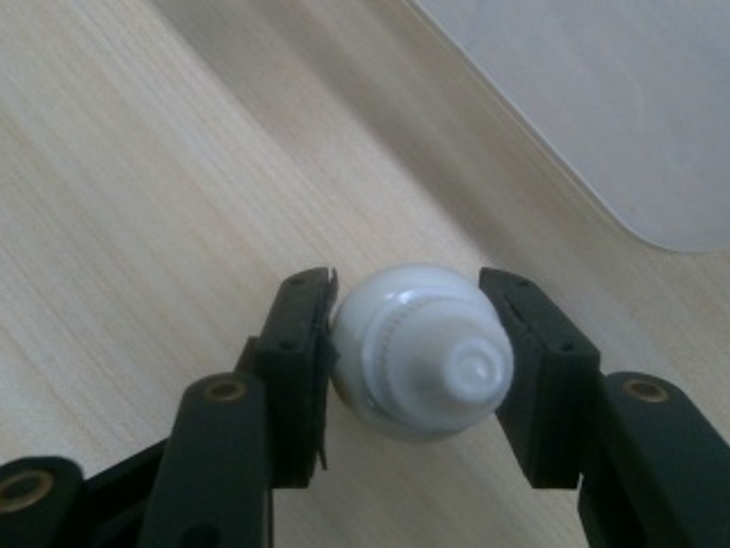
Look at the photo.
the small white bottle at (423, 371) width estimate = 3 cm
